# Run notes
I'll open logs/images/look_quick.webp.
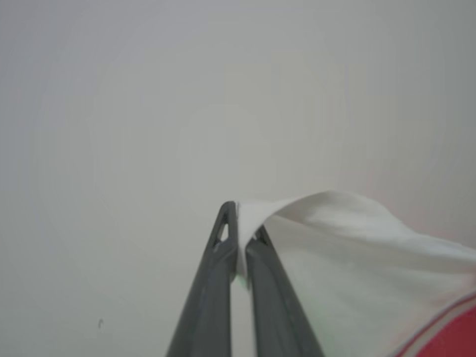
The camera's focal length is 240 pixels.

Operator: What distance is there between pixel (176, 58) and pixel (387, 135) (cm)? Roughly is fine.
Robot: 33 cm
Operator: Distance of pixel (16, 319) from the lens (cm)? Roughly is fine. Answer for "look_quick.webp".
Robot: 32 cm
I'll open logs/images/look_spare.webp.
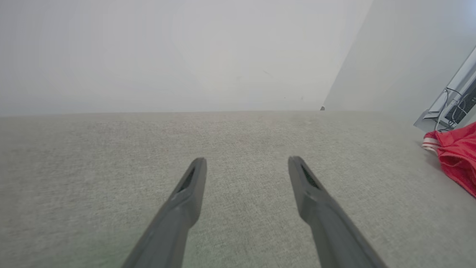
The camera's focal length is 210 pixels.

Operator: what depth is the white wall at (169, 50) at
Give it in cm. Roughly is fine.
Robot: 40 cm
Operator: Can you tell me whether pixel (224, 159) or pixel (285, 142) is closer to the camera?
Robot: pixel (224, 159)
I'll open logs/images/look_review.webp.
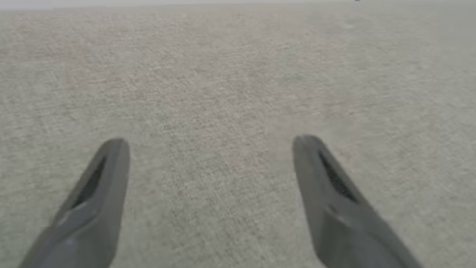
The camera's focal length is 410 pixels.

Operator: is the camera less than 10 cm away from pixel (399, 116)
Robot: no
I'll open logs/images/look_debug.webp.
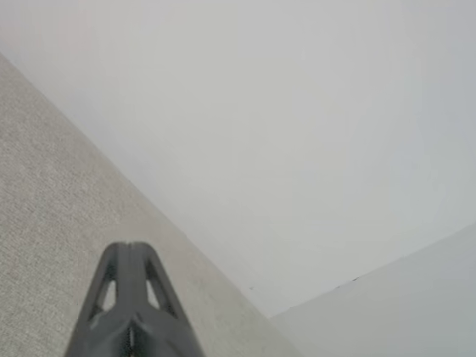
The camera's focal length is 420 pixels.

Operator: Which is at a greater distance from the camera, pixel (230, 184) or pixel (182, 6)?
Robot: pixel (230, 184)
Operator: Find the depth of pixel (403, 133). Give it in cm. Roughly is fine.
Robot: 70 cm
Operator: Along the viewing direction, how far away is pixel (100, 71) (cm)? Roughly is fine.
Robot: 55 cm
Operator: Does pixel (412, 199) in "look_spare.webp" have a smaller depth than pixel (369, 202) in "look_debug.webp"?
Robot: yes
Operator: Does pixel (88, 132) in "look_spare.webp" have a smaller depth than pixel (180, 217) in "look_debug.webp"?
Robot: yes
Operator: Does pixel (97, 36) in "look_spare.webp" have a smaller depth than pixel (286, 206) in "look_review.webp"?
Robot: no
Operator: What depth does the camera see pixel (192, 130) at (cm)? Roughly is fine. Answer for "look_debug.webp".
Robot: 63 cm
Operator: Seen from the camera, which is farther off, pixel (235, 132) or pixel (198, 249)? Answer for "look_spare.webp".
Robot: pixel (235, 132)
